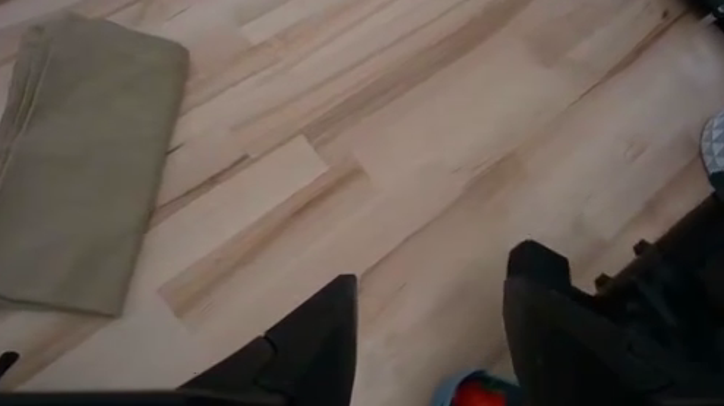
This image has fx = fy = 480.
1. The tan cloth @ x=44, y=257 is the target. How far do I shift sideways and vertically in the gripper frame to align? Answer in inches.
left by 10.5, then down by 3.5
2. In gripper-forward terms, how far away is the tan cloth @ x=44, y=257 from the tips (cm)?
22.1
